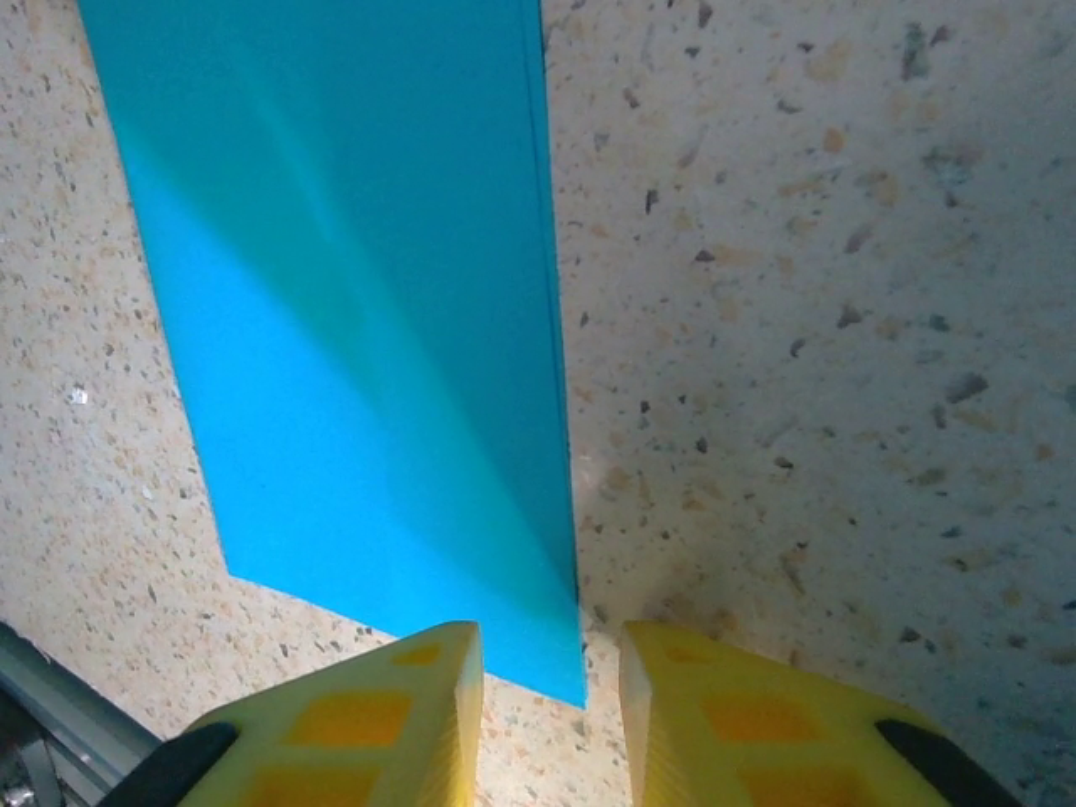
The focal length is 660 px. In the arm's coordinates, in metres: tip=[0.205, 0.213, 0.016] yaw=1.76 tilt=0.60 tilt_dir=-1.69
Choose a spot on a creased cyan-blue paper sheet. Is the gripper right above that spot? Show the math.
Creased cyan-blue paper sheet: at (338, 160)
Where the gripper would land: (578, 626)
Error right in the picture ≈ -0.041 m
Error up in the picture ≈ 0.069 m
Picture right, in the arm's axes = (cos(yaw), sin(yaw)) = (cos(1.76), sin(1.76)) = (-0.188, 0.982)
Picture up, in the arm's axes = (-sin(yaw), cos(yaw)) = (-0.982, -0.188)
Move = error right · picture right + error up · picture up = -0.041 · (-0.188, 0.982) + 0.069 · (-0.982, -0.188) = (-0.060, -0.053) m
Goal = tip + move = (0.205, 0.213) + (-0.060, -0.053) = (0.145, 0.160) m
Length of the move = √((-0.060)² + (-0.053)²) = 0.080 m
Lined up (within 0.02 m)? 0.080 ≥ 0.02, so no
